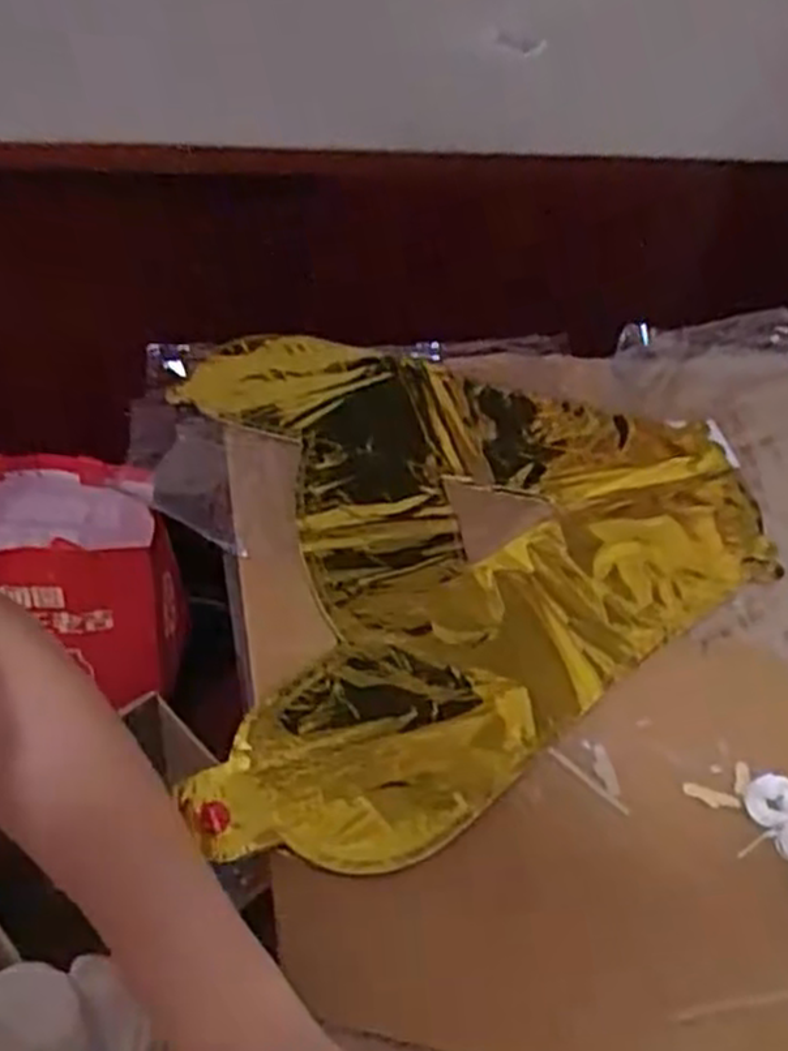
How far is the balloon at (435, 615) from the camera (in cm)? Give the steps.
Edges: (207, 853), (706, 429)
True size: about 38.7 cm
Size in the image = sqrt((706 - 207)^2 + (853 - 429)^2) = 655 px
Focal length: about 970 px
Depth = focal length * true size / size in the image = 970 * 38.7 / 655 = 57.3 cm
